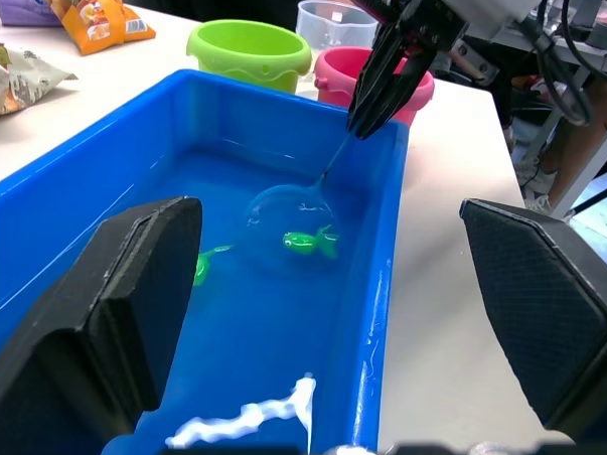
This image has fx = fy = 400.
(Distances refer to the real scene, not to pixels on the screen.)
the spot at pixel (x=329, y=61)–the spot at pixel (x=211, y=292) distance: 27cm
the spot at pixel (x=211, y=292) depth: 23cm
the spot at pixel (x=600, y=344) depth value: 6cm
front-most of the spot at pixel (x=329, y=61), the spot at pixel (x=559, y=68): The spot at pixel (x=559, y=68)
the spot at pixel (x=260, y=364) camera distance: 20cm
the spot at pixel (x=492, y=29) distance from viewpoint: 23cm
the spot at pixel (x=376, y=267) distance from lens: 18cm
